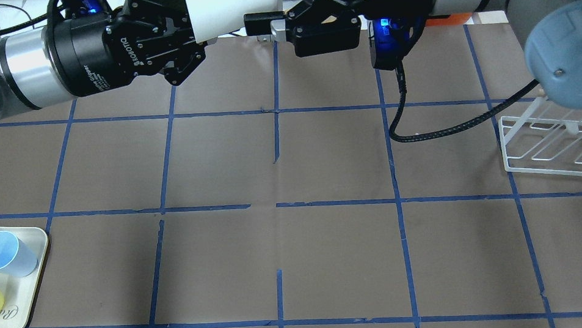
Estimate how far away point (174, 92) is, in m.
1.02
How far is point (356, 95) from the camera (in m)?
0.99
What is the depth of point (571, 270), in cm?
79.8
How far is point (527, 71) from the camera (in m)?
0.99
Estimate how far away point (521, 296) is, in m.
0.78
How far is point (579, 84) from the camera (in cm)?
31.0
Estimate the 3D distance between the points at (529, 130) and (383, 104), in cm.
30.9
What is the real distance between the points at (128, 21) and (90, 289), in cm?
58.0
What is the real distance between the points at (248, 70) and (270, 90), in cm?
8.7
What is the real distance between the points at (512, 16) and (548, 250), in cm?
60.6
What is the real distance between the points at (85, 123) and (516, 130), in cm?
95.6
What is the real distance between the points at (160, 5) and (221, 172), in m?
0.54
